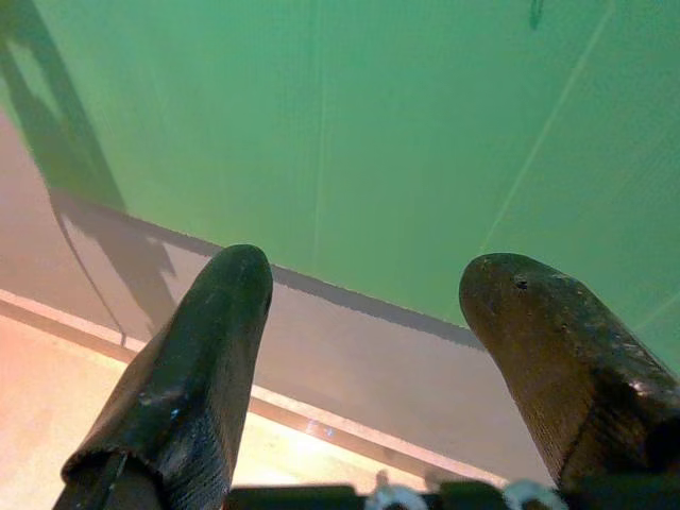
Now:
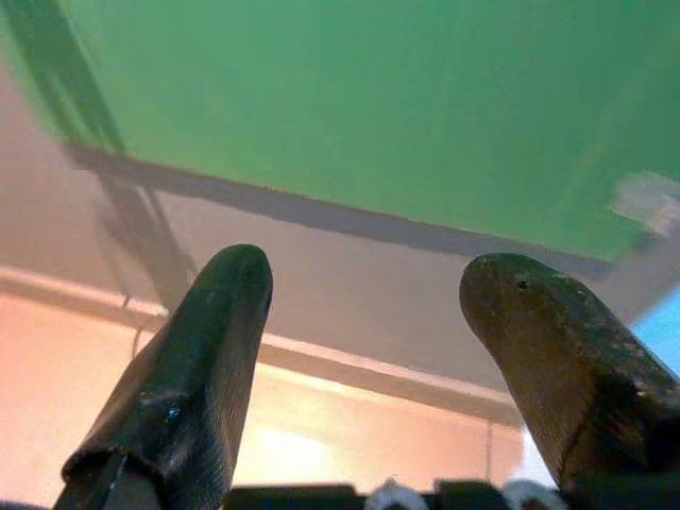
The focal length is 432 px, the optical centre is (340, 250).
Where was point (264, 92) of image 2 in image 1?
[281, 173]
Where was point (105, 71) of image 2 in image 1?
[108, 130]
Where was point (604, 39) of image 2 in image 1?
out of view
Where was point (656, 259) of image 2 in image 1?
out of view
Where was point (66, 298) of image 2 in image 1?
[64, 329]
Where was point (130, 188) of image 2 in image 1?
[131, 241]
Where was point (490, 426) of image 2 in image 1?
out of view
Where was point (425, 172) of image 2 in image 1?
hidden
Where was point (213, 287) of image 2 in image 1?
on the gripper
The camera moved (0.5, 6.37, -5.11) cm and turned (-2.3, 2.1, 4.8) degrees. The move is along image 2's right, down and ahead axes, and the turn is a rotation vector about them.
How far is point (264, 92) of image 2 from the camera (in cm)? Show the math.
In image 1: (281, 173)
Lens distortion: small
With the camera's turn undone = (281, 173) rotated by (2.3, -2.1, -4.8) degrees = (257, 160)
Parallax in y = 160 − 92 = 68 px
Pixels from centre = 160 − 250 = -90 px
Depth = (focal length × move down − pixels from centre × move ahead) / parallax = (432 × 6.37 − (-90) × (-5.11)) / 68 = (2751.84 − 459.9) / 68 = 2291.94 / 68 = 33.7 cm
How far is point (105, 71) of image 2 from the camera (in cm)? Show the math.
In image 1: (108, 130)
Lens distortion: small
With the camera's turn undone = (108, 130) rotated by (2.3, -2.1, -4.8) degrees = (74, 130)
Parallax in y = 130 − 71 = 59 px
Pixels from centre = 130 − 250 = -120 px
Depth = (focal length × move down − pixels from centre × move ahead) / parallax = (432 × 6.37 − (-120) × (-5.11)) / 59 = (2751.84 − 613.2) / 59 = 2138.64 / 59 = 36.2 cm
